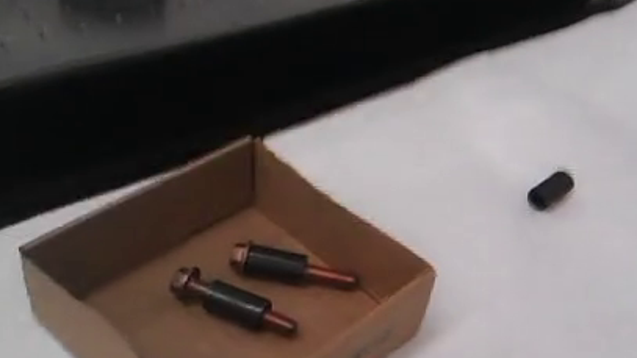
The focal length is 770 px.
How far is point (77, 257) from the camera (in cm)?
41.4
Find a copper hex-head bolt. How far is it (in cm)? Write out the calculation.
Location: (229, 302)
Opposite edges: (172, 276), (296, 331)
Size in pixels = √((296 - 172)² + (331 - 276)²) = 136 px
Real size ≈ 7.6 cm
Depth = focal length × real size / size in pixels = 770 × 7.6 / 136 = 43.0 cm
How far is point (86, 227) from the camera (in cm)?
41.0
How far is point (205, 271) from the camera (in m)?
0.46
